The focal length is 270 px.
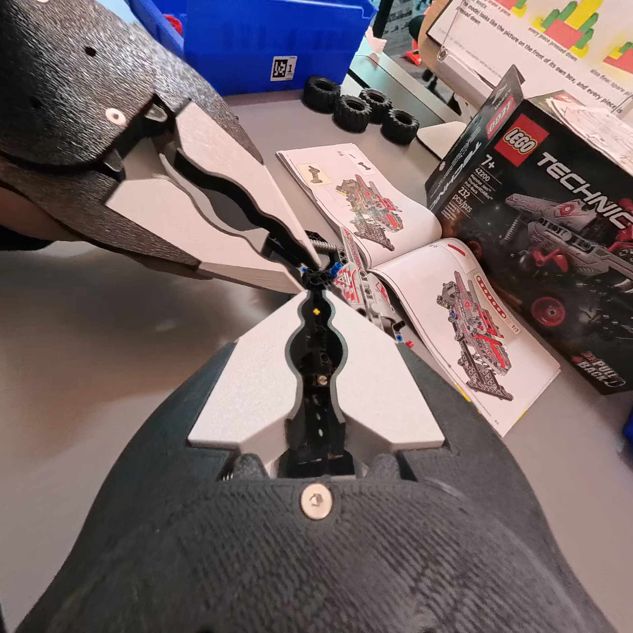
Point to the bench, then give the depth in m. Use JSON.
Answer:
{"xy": [103, 325], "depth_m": 0.193}

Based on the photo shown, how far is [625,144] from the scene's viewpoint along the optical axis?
8.74 inches

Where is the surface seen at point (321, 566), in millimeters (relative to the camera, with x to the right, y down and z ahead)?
(1, 40, 42)

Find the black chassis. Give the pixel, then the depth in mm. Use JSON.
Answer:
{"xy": [320, 363], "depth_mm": 154}

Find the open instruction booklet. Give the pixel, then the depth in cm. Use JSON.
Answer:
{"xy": [428, 274], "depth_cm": 27.9}

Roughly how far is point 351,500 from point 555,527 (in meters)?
0.264

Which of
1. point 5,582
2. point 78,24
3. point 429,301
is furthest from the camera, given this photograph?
point 429,301

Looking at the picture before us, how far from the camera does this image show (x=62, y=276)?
20.2 centimetres

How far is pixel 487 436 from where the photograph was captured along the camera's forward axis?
0.065 metres

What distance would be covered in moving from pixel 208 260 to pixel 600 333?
1.145 ft

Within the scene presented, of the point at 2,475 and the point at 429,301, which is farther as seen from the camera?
the point at 429,301

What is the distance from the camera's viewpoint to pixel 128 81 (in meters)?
0.109

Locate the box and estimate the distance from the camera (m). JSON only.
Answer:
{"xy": [548, 222], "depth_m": 0.246}

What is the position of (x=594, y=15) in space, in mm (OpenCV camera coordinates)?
(283, -307, 270)

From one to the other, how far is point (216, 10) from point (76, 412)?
40.7cm

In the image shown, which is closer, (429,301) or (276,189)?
(276,189)

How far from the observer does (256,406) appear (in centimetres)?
7.2

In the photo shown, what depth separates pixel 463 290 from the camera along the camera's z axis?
0.288 metres

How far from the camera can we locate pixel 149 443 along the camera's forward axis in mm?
63

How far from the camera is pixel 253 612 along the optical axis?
0.124 feet

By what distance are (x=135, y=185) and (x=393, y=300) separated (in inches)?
8.90
